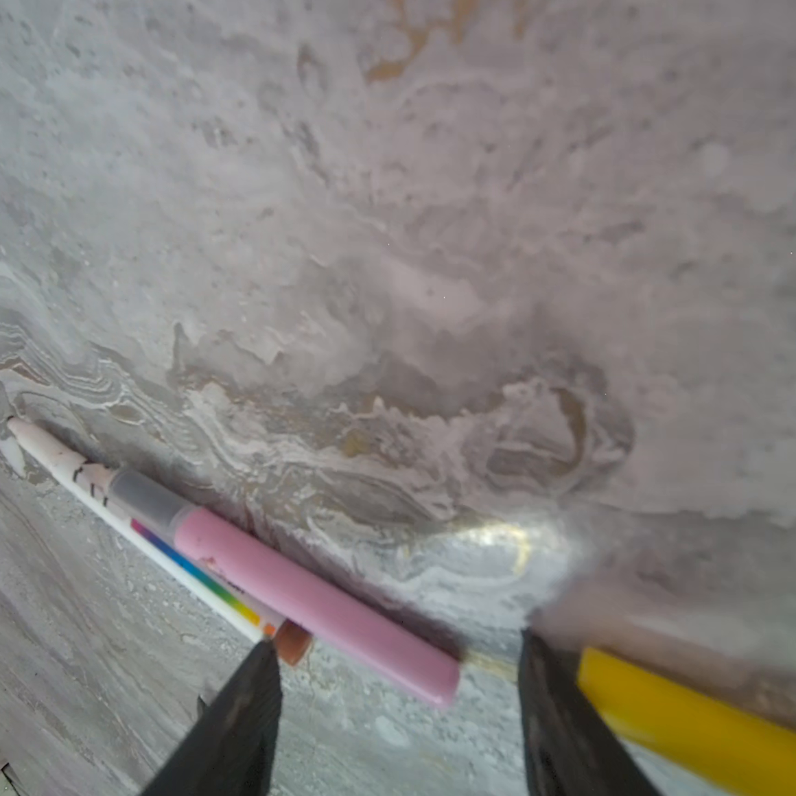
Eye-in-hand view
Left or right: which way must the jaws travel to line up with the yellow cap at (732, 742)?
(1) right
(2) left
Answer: 1
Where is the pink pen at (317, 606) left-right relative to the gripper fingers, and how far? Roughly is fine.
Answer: 2 cm to the left
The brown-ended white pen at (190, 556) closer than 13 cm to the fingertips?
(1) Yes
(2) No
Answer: 1
